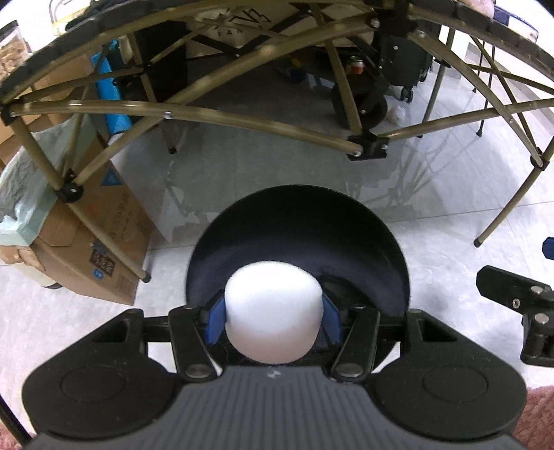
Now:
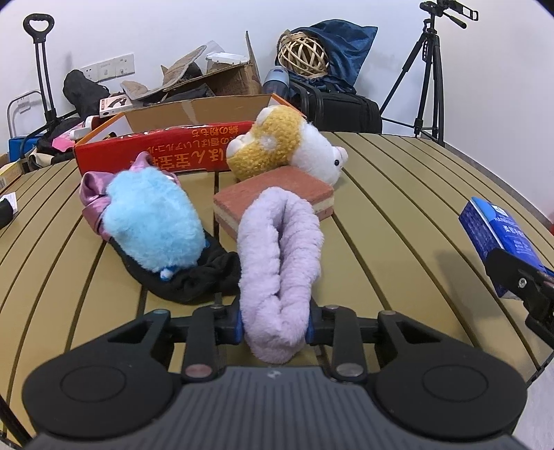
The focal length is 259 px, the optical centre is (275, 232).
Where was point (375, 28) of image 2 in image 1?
out of view
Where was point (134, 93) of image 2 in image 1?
out of view
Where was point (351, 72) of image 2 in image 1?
out of view
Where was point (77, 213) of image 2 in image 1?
out of view
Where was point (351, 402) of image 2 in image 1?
on the gripper
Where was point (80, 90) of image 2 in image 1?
out of view
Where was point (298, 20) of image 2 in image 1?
out of view
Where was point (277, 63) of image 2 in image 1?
out of view
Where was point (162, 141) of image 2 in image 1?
out of view
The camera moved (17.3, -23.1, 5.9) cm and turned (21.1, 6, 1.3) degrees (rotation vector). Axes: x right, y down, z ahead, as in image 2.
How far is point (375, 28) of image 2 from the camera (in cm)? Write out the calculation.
In image 1: out of view, so can't triangulate
Depth ≈ 68.0 cm
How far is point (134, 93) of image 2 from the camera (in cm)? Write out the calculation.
In image 1: out of view, so can't triangulate
Depth ≈ 54.5 cm
